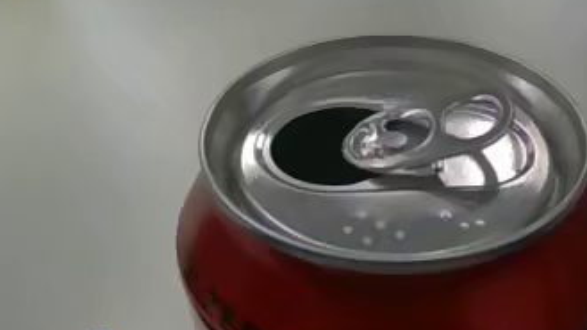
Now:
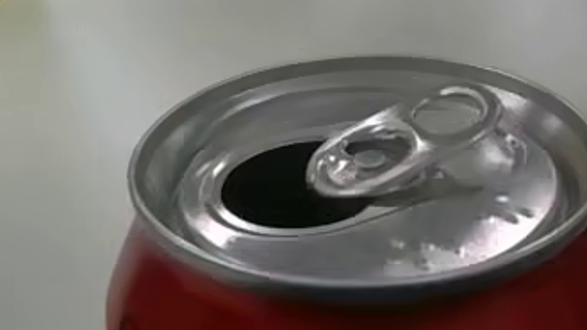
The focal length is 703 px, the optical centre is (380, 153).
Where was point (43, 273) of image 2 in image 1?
[76, 203]
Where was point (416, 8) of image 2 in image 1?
out of view
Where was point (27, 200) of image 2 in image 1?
[54, 144]
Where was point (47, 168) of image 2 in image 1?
[69, 116]
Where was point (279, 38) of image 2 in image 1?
out of view
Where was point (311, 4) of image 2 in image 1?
out of view
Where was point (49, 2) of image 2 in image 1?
out of view
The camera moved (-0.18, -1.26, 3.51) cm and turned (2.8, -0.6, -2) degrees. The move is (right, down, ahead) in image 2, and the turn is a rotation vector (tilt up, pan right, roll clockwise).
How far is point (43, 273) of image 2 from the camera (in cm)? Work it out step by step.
Same point in image 1: (76, 203)
Lens distortion: small
With the camera's turn undone = (76, 203) rotated by (-2.8, 0.6, 2) degrees = (81, 227)
Disparity in y = 227 - 273 = -46 px
Pixels from centre = 227 - 153 = 74 px
Depth = (focal length · move down - pixels from centre · move ahead) / disparity = (703 · (-1.26) - 74 · 3.51) / (-46) = (-885.78 - 259.74) / (-46) = -1145.52 / (-46) = 24.9 cm
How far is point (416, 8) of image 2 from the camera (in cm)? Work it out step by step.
Same point in image 1: out of view, so can't triangulate
Depth ≈ 43.4 cm
